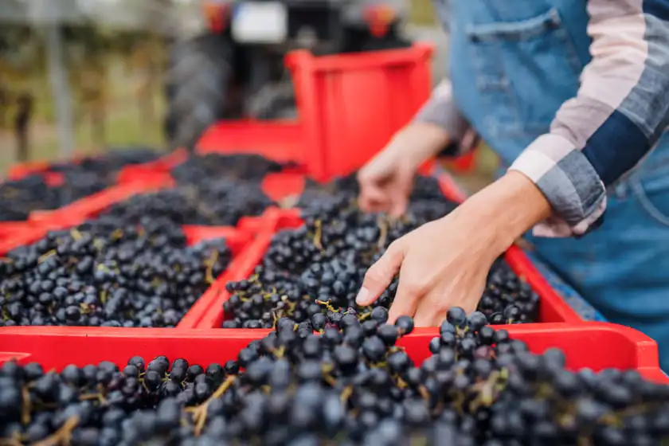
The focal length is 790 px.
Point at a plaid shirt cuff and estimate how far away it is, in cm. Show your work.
Position in the image: (563, 185)
Opposite edges: (539, 137), (586, 232)
Size in pixels = √((586 - 539)² + (232 - 137)²) = 106 px
True size ≈ 10.5 cm
Depth = focal length × true size / size in pixels = 790 × 10.5 / 106 = 78.3 cm
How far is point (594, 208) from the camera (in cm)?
80.1
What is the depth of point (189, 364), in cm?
74.1
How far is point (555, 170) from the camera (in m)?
0.772
